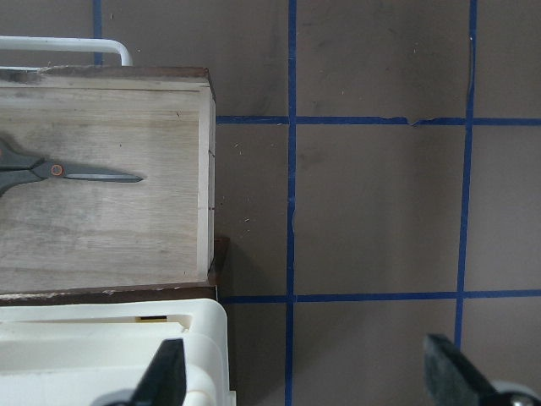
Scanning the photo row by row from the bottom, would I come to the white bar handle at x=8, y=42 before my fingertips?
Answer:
no
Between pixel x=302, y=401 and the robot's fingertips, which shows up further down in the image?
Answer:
pixel x=302, y=401
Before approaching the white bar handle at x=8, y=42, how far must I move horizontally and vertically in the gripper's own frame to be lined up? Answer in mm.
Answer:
254 millimeters left, 184 millimeters up
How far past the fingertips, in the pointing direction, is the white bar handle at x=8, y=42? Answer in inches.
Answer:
~8.4 inches
